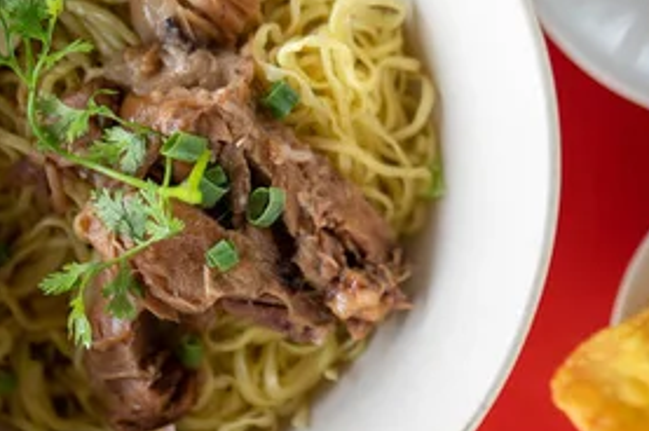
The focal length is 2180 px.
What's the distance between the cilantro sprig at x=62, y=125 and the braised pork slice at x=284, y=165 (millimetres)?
42 mm.
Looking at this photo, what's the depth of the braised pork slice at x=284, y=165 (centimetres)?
41.4 cm.
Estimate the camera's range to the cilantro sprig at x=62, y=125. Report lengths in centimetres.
41.0 cm.
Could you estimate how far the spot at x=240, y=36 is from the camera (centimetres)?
42.7 cm.
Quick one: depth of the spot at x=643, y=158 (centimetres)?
48.5 cm.
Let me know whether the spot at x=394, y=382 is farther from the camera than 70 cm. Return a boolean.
False
